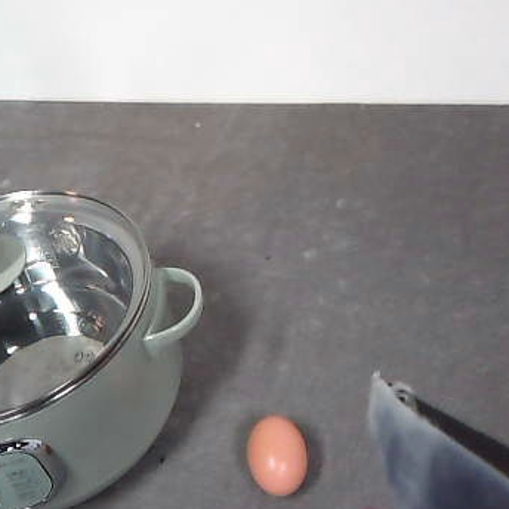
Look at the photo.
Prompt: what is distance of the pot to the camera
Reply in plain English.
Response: About 44.9cm from the camera.

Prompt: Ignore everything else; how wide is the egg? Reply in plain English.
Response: Approximately 4.5cm.

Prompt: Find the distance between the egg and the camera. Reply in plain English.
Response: 46.8cm or so.

